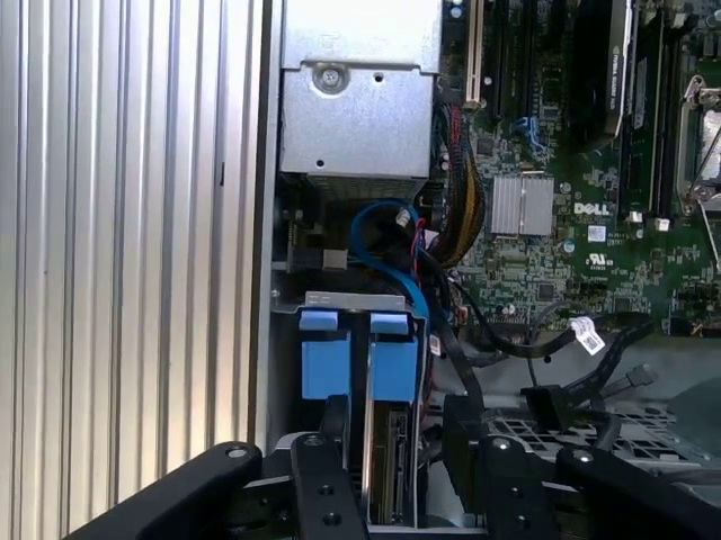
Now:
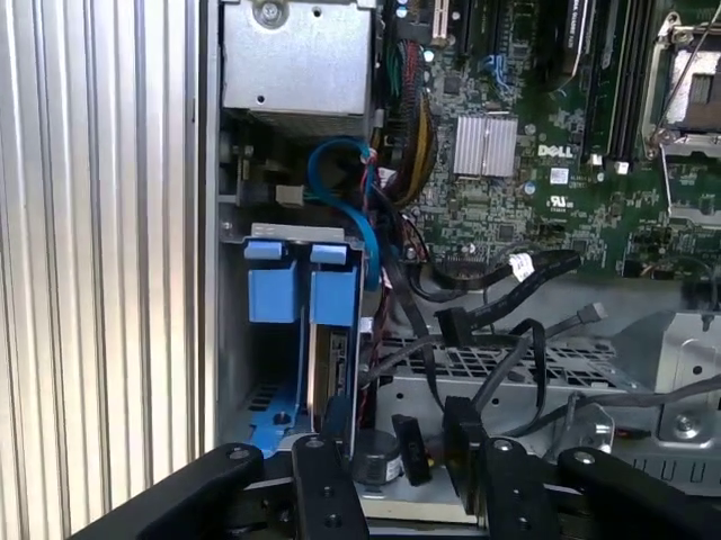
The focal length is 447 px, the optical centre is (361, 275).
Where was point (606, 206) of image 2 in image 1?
[647, 263]
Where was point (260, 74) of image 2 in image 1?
[320, 139]
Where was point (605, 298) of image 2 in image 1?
[650, 358]
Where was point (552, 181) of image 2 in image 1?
[590, 239]
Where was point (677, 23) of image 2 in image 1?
[702, 85]
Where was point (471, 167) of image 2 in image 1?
[508, 226]
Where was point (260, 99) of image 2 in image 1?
[320, 163]
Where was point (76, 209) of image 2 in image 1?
[97, 275]
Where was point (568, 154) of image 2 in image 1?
[604, 212]
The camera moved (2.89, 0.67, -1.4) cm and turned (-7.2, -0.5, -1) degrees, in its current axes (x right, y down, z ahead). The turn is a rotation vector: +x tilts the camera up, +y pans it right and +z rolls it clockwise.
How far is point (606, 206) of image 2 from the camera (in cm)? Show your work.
In image 1: (647, 263)
Lens distortion: small
Without the rotation = (647, 263) rotated by (7.2, 0.5, 1) degrees = (656, 211)
Shift in x = 656 - 606 = 50 px
Pixels from centre = 656 - 361 = 295 px
Depth = (focal length * move right - pixels from centre * move ahead) / shift = (447 * 2.89 - 295 * (-1.4)) / 50 = (1291.83 - (-413)) / 50 = 1704.83 / 50 = 34.1 cm
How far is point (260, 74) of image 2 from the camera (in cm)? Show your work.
In image 1: (320, 139)
Lens distortion: small
Without the rotation = (320, 139) rotated by (7.2, 0.5, 1) degrees = (325, 74)
Shift in x = 325 - 260 = 65 px
Pixels from centre = 325 - 361 = -36 px
Depth = (focal length * move right - pixels from centre * move ahead) / shift = (447 * 2.89 - (-36) * (-1.4)) / 65 = (1291.83 - 50.4) / 65 = 1241.43 / 65 = 19.1 cm
